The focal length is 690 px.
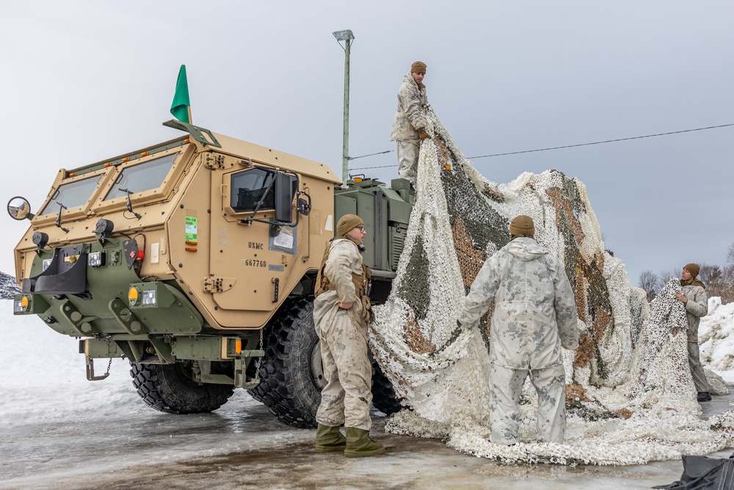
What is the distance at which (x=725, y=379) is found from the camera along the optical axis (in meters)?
11.1

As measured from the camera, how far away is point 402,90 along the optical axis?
303 inches

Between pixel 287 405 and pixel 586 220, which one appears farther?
pixel 586 220

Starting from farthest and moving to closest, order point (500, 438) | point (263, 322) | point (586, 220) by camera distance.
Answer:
point (586, 220) > point (263, 322) > point (500, 438)

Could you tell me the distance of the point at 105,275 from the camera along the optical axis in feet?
19.2

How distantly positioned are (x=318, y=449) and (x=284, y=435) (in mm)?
998

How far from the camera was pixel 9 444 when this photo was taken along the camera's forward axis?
20.6ft

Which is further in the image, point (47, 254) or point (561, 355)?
point (47, 254)

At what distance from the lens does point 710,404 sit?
8203mm

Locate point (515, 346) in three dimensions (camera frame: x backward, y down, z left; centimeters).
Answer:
(-510, 75, -110)

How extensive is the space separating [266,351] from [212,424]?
1441 millimetres

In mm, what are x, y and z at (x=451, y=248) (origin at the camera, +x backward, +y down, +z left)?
(-6832, 36, -832)

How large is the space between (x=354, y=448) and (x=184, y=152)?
284 cm

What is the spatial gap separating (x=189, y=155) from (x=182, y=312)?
1.34m

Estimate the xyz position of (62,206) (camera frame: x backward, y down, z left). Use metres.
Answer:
(-6.62, -0.37, 2.93)

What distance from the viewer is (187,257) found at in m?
5.52

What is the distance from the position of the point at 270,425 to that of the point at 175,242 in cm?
241

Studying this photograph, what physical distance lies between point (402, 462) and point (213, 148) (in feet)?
9.78

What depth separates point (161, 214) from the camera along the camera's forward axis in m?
5.54

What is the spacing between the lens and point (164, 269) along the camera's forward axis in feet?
17.8

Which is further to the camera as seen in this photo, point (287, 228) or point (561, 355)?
point (287, 228)

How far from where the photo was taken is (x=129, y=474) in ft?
15.5

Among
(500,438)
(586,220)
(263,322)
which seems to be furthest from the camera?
(586,220)
